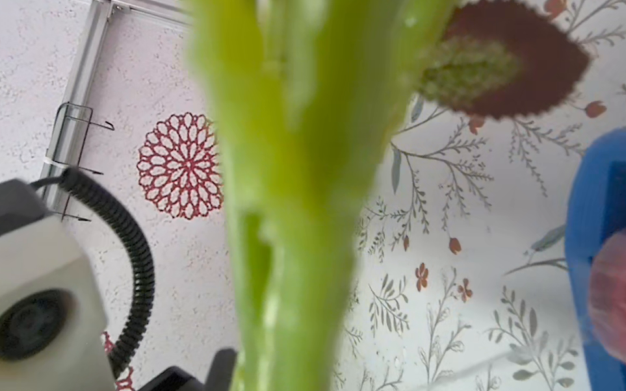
At what distance from the camera does the surface at x=52, y=104 appear?
(a) 0.650 m (b) 0.340 m
(a)
what depth is the surface at x=224, y=384 at
(a) 0.039 m (b) 0.085 m
(b)
What is the depth value of the surface at x=149, y=104?
(a) 1.835 m (b) 1.140 m (c) 0.708 m
(c)
Tell me how far into the scene the surface at x=573, y=37 sits, measured from the camera.
(a) 0.104 m (b) 0.226 m
(b)
So how far away from us is the surface at x=428, y=186 in this picture?
(a) 0.329 m (b) 0.525 m (c) 0.129 m (d) 0.206 m
(a)
What is the distance between the camera and the surface at x=28, y=85?
(a) 0.639 m (b) 1.399 m (c) 0.133 m (d) 0.292 m
(a)
How far into the scene is the surface at x=132, y=65, counting from the camera?
(a) 0.700 m (b) 1.140 m
(a)
